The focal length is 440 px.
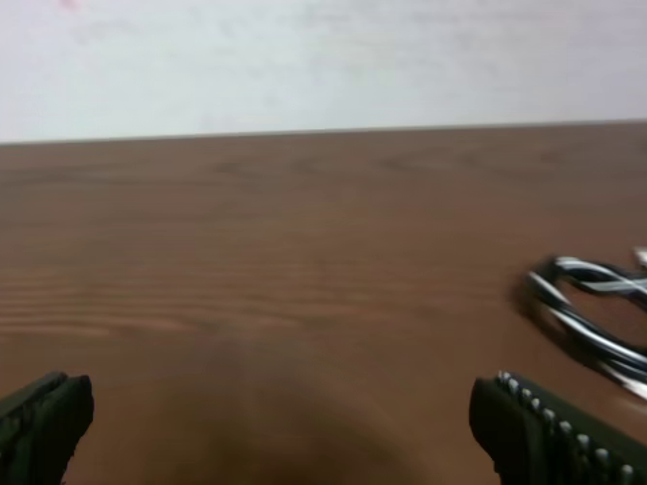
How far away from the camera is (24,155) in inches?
20.30

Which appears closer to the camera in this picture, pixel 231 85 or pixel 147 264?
pixel 147 264

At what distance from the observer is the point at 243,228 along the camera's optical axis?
1.347 feet

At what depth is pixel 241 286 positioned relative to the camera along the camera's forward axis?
0.347 metres

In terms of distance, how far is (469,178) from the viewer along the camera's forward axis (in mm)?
504

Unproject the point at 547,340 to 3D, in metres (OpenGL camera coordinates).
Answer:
(0.156, -0.068, -0.319)

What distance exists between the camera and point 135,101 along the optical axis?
1.759 ft

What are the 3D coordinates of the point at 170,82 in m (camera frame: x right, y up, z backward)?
(-0.191, 0.199, -0.530)

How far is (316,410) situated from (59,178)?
0.402 meters

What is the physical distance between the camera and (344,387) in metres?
0.278

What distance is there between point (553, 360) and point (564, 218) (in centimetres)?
19.0

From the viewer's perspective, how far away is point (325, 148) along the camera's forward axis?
555 millimetres

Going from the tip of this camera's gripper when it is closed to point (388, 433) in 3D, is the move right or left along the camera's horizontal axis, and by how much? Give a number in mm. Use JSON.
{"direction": "right", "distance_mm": 47}

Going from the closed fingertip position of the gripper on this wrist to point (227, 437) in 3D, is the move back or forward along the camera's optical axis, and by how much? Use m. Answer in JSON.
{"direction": "forward", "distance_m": 0.152}

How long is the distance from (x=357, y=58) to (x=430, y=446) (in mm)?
454

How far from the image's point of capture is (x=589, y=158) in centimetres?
55.5

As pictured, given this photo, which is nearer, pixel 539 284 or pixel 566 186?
pixel 539 284

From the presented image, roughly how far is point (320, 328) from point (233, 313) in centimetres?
6.5

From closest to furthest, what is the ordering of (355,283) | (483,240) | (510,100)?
(355,283) → (483,240) → (510,100)

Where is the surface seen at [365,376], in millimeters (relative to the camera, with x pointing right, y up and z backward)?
(27, -87, -286)

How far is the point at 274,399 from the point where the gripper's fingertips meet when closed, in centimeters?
18.5

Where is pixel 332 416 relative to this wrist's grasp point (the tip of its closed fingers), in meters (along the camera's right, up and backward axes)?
(0.014, -0.070, -0.167)

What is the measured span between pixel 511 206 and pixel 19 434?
463mm

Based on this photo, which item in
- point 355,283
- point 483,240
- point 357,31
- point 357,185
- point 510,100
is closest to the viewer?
point 355,283

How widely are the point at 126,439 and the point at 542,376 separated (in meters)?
0.260

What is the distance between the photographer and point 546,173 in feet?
1.714

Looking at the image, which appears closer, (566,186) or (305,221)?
(305,221)
